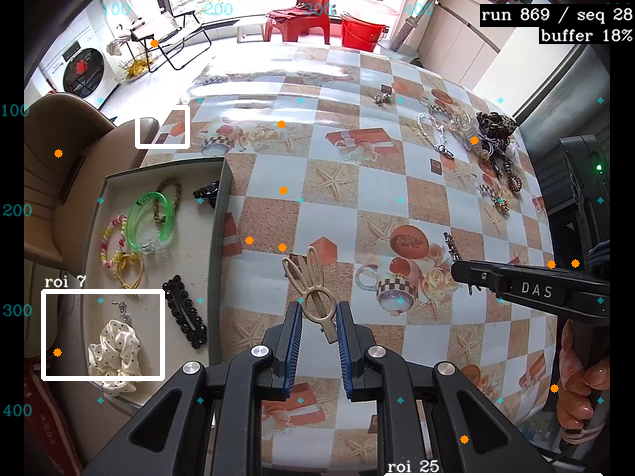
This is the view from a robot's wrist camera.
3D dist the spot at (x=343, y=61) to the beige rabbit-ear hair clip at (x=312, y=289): 44.9 cm.
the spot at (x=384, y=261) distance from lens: 24.8 cm.
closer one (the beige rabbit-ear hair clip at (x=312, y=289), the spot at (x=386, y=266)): The beige rabbit-ear hair clip at (x=312, y=289).
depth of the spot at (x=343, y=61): 33.2 cm.
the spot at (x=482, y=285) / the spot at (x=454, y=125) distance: 32.2 cm.
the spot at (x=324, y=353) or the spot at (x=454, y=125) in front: The spot at (x=324, y=353).
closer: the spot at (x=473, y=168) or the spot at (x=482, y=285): The spot at (x=482, y=285).
